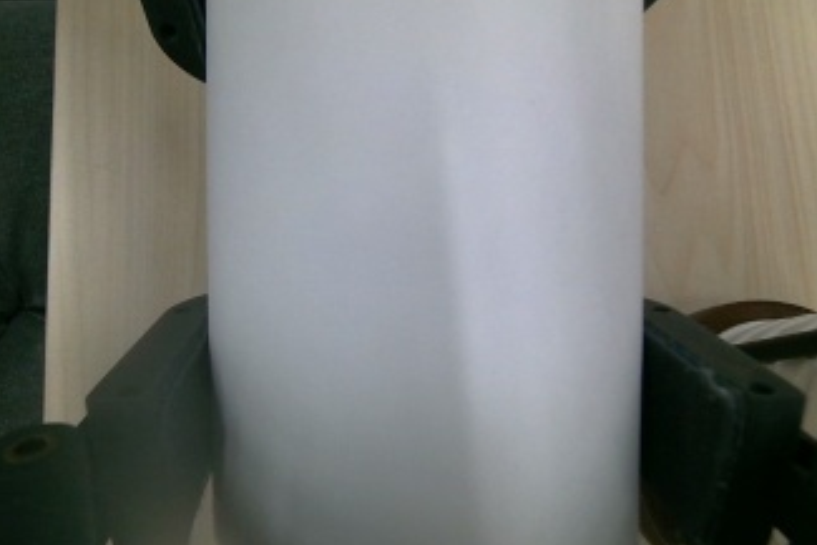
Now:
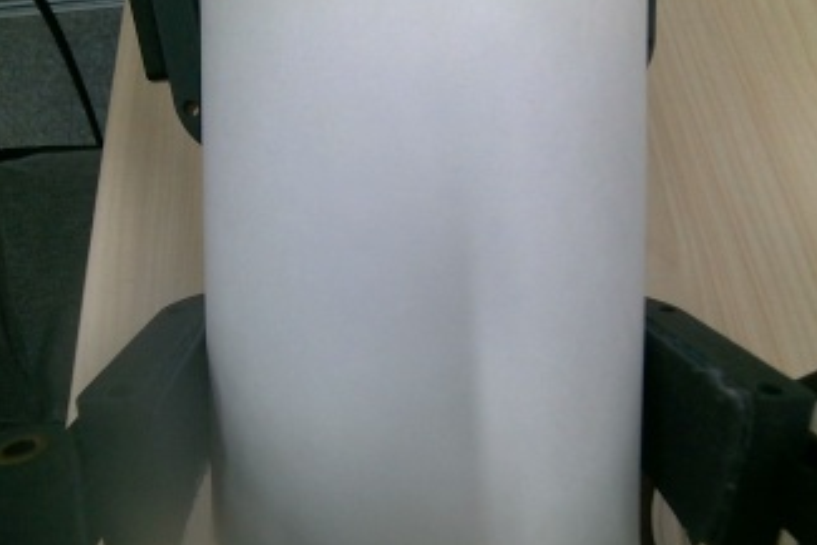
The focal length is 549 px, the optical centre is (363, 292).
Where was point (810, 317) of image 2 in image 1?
out of view
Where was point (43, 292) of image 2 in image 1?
[6, 171]
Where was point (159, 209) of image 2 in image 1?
[129, 81]
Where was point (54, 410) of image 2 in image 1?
[32, 299]
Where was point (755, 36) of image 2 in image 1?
out of view
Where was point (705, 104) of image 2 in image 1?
out of view
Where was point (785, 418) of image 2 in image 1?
on the gripper
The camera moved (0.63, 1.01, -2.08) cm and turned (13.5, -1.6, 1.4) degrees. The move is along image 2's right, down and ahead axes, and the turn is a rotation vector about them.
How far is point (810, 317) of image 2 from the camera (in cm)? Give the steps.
In image 1: out of view, so can't triangulate
Depth ≈ 22.9 cm
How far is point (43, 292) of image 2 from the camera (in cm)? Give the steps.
In image 1: (6, 171)
Lens distortion: small
Without the rotation = (6, 171) rotated by (-13.5, 1.6, -1.4) degrees = (34, 311)
Parallax in y = 311 - 292 = 19 px
Pixels from centre = 311 - 292 = 19 px
Depth = (focal length · move down - pixels from centre · move ahead) / parallax = (549 · 1.01 - 19 · (-2.08)) / 19 = (554.49 - (-39.52)) / 19 = 594.01 / 19 = 31.3 cm
